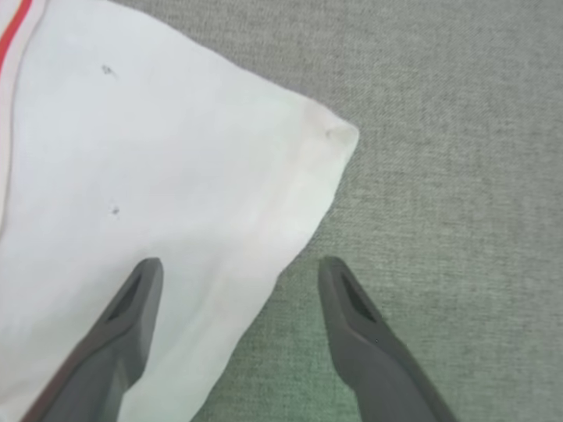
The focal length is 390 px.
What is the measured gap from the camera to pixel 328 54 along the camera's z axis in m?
0.141

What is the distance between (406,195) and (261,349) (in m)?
0.069

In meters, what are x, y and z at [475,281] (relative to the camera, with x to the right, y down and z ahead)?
(0.062, 0.023, 0.133)

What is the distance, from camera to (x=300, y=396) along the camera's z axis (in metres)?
0.117

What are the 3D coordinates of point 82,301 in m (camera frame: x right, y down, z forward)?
(-0.058, 0.026, 0.106)

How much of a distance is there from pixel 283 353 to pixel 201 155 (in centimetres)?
6.7

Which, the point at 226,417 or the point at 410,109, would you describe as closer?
the point at 226,417

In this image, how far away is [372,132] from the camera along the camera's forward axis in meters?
0.137

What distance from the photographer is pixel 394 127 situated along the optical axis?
13.9cm

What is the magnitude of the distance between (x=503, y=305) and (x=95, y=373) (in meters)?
0.124

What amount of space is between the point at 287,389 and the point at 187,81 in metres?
0.103

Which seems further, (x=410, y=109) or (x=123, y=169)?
(x=410, y=109)

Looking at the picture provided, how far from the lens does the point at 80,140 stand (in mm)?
116

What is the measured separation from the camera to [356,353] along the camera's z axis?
8.1cm

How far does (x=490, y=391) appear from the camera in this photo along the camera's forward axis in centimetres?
12.7

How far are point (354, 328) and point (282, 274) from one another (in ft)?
0.138

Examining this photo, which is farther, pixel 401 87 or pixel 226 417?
pixel 401 87

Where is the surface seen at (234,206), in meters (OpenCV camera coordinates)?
(-0.015, -0.002, 0.122)

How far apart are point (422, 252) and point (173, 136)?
89mm

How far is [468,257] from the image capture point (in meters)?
0.134

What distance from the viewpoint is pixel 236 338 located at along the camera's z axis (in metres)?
0.115
